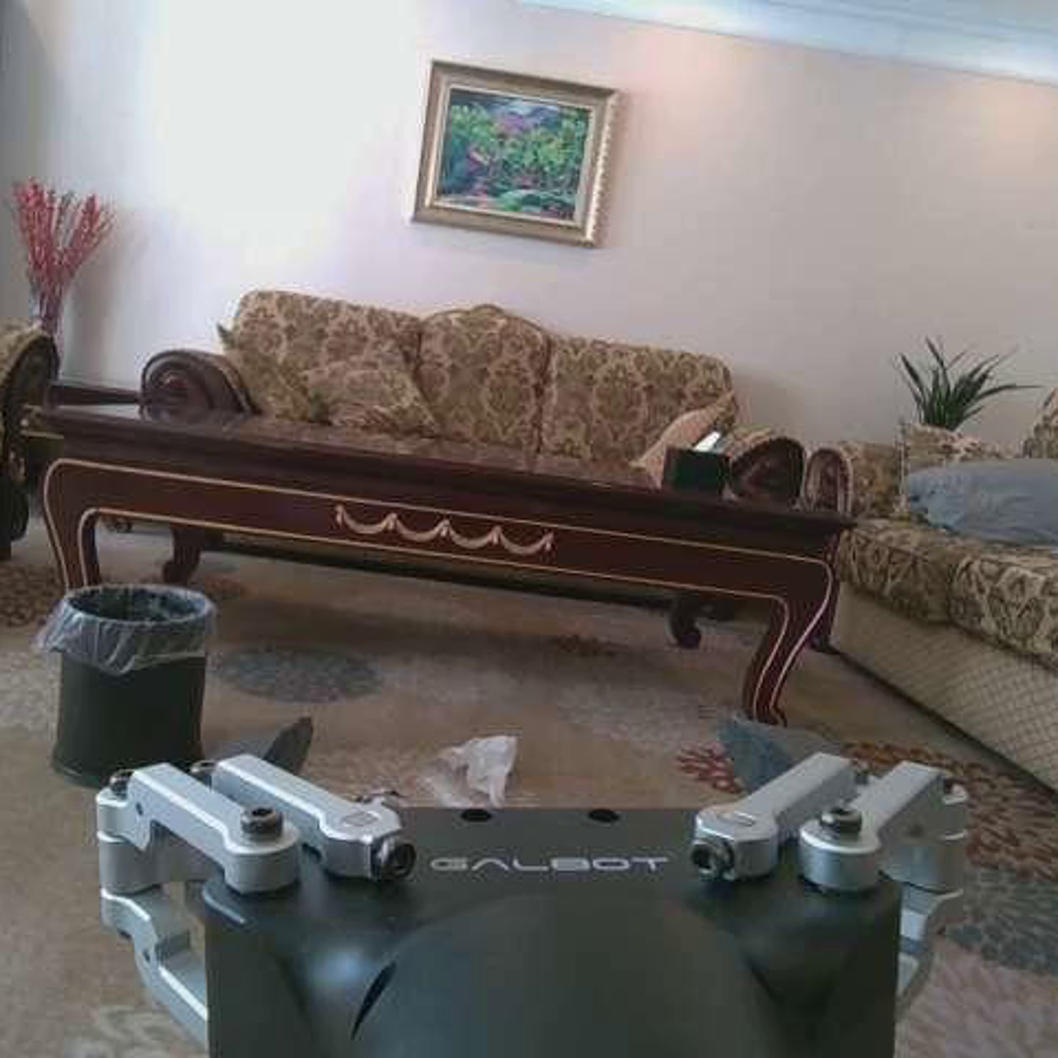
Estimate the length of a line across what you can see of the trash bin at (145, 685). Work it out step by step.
Actual span ≈ 20.3 cm
Edges: (60, 685), (203, 685)
Apparent span = 203 - 60 = 143 px
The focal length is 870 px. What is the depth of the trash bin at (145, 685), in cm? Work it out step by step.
Distance from the camera = focal length × actual span / apparent span = 870 × 20.3 / 143 = 123.5 cm
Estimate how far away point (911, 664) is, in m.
2.208
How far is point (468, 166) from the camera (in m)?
3.636
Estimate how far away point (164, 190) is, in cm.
363.7
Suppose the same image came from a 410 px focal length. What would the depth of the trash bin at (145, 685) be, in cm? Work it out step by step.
Distance from the camera = focal length × actual span / apparent span = 410 × 20.3 / 143 = 58.2 cm
